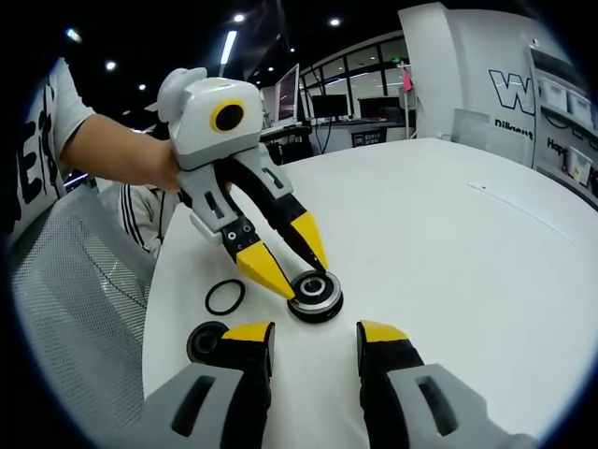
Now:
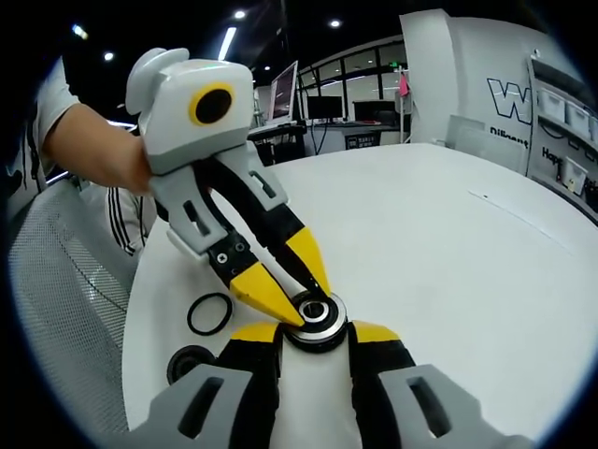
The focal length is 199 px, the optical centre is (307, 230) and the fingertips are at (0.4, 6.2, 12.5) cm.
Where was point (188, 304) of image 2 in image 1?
[205, 290]
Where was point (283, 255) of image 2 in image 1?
[288, 235]
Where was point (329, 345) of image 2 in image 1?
[326, 316]
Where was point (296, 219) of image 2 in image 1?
[300, 205]
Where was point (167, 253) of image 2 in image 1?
[186, 244]
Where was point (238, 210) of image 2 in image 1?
[252, 199]
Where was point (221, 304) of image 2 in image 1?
[236, 288]
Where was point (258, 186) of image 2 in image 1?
[269, 179]
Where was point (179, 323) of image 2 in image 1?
[197, 306]
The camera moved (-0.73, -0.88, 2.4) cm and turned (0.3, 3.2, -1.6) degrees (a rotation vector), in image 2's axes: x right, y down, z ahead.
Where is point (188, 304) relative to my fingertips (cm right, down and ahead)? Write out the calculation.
Same point in image 1: (205, 290)
Lens distortion: too large to triangulate
Depth by eye: about 15.2 cm
Right of the camera: about -11.2 cm
Down from the camera: about 6.9 cm
From the fingertips = (right, down, depth) - fingertips = (-11.2, 6.9, 15.2) - (0.4, 6.2, 12.5) = (-11.6, 0.7, 2.7) cm
If I closed now, would that point be between the fingertips? no
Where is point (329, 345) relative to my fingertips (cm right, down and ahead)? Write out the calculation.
Same point in image 1: (326, 316)
Lens distortion: too large to triangulate
Depth by eye: about 11.0 cm
Right of the camera: about 1.4 cm
Down from the camera: about 7.2 cm
From the fingertips = (right, down, depth) - fingertips = (1.4, 7.2, 11.0) - (0.4, 6.2, 12.5) = (1.0, 1.0, -1.5) cm
If I closed now, would that point be between the fingertips? maybe
